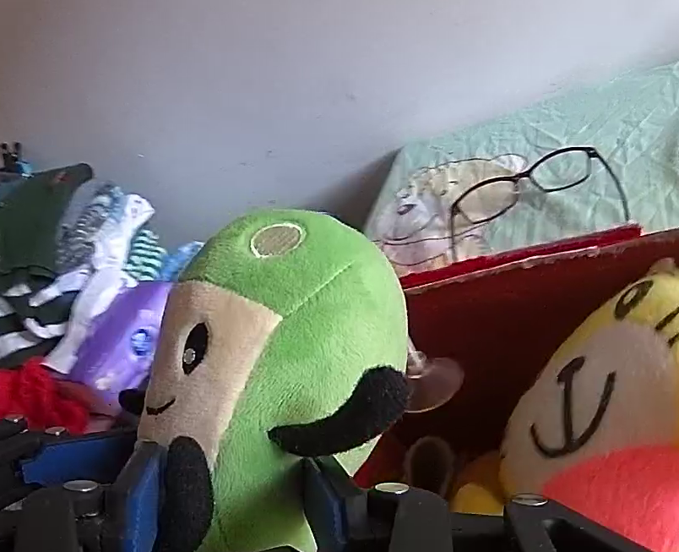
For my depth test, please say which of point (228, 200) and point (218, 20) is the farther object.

Point (228, 200)

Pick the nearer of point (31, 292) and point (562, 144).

Point (562, 144)

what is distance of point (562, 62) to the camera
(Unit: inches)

23.4 inches

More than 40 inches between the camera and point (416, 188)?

No

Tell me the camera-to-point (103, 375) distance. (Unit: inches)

23.3 inches

